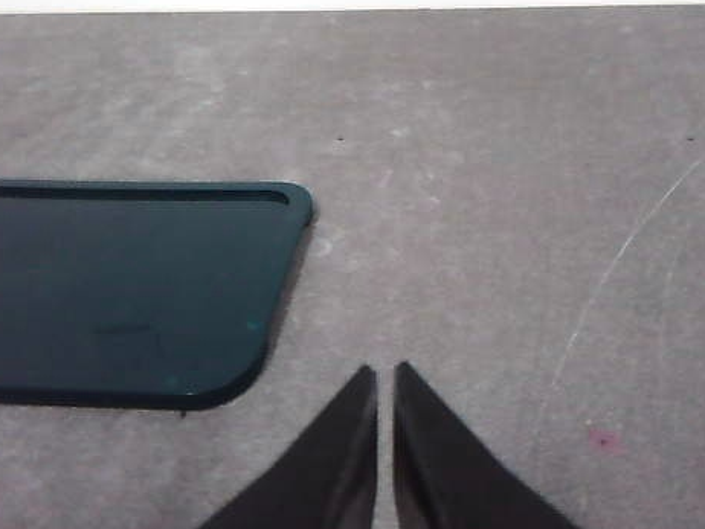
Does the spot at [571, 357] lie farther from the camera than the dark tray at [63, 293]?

nope

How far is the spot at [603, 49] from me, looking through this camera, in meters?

0.559 meters

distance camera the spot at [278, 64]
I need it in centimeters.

57.5 centimeters

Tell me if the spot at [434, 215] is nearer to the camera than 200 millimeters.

nope

